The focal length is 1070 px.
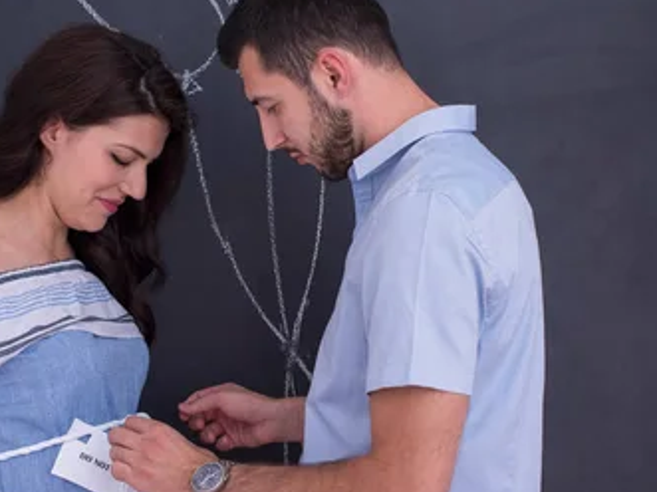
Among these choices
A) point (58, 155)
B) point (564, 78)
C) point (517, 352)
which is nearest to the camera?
point (517, 352)

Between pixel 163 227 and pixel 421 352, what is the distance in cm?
82

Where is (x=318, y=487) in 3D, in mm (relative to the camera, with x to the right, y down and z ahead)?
(-11, 259, 1138)

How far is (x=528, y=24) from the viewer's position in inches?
67.6

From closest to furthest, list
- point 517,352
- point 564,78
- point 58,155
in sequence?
point 517,352 < point 58,155 < point 564,78

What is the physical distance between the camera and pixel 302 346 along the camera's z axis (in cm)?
176

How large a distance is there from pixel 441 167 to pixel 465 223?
0.08 metres

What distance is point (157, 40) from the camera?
1761 mm

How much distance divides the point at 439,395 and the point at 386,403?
0.19 ft

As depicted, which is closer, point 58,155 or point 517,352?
point 517,352

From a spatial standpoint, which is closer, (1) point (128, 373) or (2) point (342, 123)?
(2) point (342, 123)

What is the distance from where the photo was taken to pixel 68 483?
1.38m

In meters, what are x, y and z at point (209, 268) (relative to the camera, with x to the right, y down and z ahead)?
(-0.20, 0.04, 1.77)

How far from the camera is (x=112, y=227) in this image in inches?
65.0

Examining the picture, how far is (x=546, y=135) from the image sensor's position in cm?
172

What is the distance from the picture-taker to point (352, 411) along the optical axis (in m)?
1.23

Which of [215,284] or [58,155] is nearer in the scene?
[58,155]

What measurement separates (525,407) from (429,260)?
25cm

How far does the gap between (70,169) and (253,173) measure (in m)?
0.38

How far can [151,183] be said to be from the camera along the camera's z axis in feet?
5.38

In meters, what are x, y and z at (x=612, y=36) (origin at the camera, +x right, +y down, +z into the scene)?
(0.45, -0.33, 1.71)

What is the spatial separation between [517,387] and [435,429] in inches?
6.8

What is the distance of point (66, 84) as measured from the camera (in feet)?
4.65
